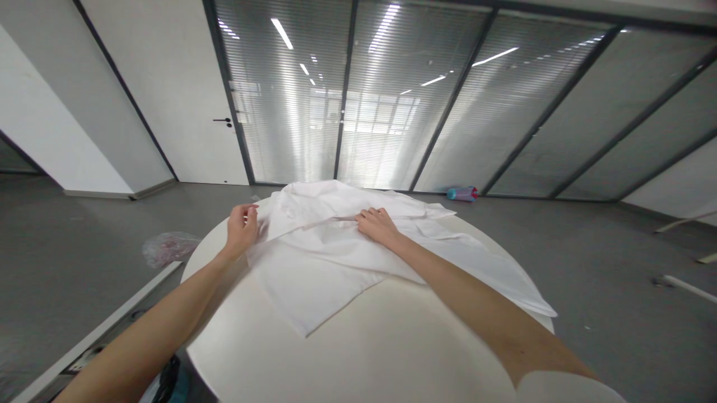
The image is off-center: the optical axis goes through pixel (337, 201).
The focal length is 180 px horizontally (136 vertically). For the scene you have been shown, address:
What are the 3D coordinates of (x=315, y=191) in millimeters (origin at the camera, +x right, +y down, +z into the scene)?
(-63, -37, 503)

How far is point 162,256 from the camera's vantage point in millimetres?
1176

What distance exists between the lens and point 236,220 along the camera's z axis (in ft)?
1.22

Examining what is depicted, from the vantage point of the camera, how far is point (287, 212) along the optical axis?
41.0 centimetres

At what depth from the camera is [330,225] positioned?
1.487 feet

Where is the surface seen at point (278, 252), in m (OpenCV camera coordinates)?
(-0.136, 0.154, 0.405)

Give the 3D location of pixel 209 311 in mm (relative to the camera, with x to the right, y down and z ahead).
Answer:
(-207, 235, 287)

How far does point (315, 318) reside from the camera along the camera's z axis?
28.9 cm

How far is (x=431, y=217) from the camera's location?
1.974ft

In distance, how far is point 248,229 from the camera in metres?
0.37

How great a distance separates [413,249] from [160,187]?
10.582ft

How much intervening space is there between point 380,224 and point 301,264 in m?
0.21

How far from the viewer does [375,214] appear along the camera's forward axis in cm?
43.9

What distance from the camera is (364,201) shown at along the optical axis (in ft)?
1.65

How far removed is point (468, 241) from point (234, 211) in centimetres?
61.2

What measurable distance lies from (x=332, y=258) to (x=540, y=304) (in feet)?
1.24
